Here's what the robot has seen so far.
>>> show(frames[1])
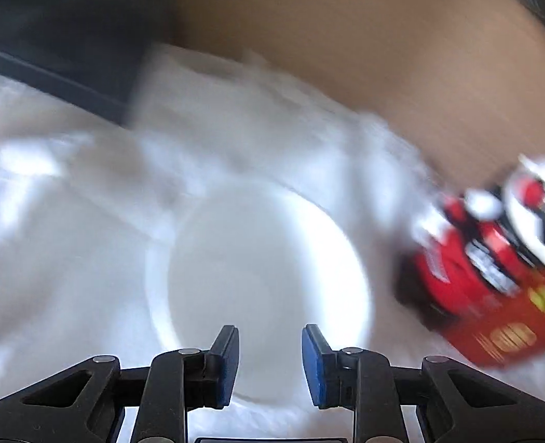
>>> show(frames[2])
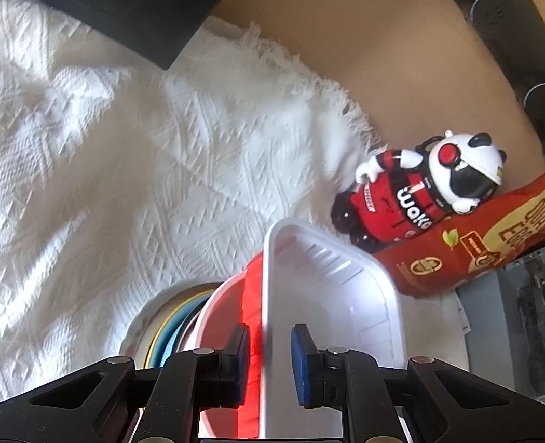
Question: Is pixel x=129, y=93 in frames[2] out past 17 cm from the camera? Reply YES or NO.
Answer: YES

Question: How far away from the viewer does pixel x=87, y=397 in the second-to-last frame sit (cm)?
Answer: 6.9 cm, roughly.

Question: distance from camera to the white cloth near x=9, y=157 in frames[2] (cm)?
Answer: It's about 22.1 cm away.

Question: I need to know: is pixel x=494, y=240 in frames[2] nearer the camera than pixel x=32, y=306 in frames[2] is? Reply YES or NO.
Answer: NO

